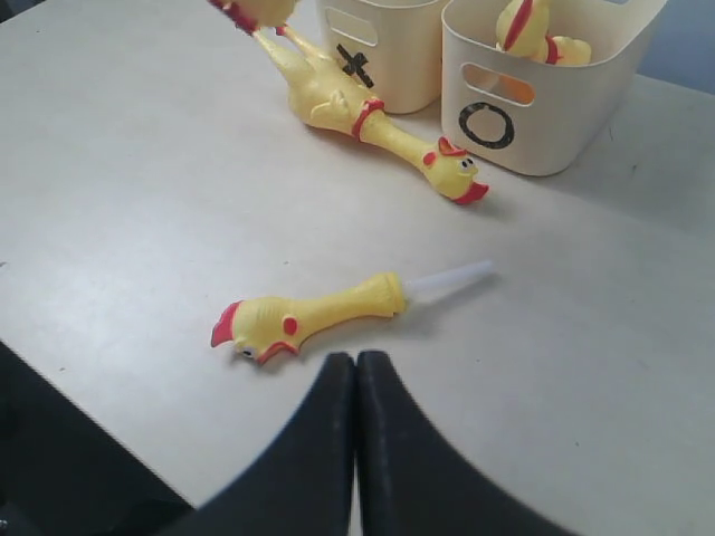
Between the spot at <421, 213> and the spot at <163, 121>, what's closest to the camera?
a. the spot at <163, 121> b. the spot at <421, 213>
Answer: b.
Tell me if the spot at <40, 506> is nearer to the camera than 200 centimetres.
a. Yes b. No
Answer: a.
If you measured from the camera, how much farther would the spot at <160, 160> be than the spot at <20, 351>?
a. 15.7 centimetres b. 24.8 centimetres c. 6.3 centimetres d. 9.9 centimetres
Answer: a.
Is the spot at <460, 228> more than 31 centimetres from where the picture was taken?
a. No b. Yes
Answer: b.
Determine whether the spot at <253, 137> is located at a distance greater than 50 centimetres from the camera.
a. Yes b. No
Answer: a.
